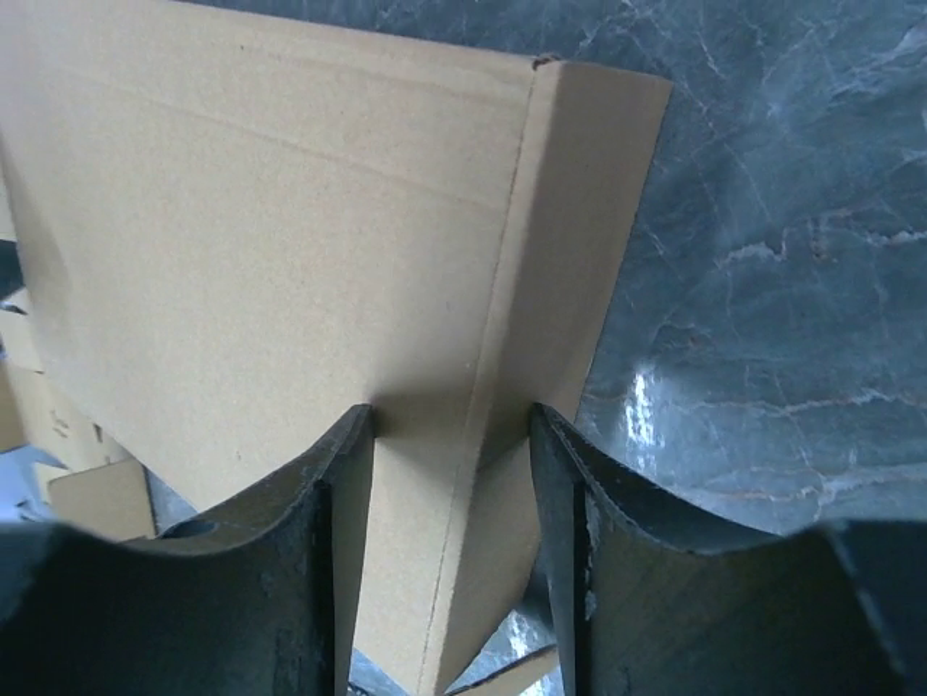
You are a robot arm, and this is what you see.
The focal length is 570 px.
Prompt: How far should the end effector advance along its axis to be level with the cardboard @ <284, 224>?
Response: Roughly 0.038 m.

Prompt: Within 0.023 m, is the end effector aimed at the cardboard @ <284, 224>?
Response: No.

